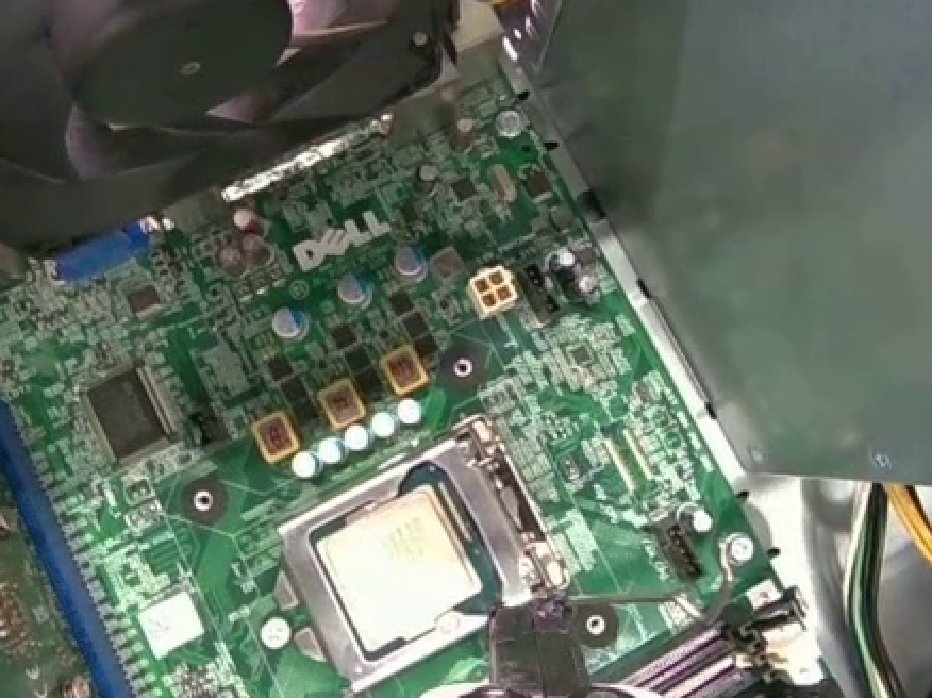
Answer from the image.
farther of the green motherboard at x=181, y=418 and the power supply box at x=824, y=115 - the green motherboard
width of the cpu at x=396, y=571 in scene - 3.3 cm
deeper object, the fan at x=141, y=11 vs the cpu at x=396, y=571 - the cpu
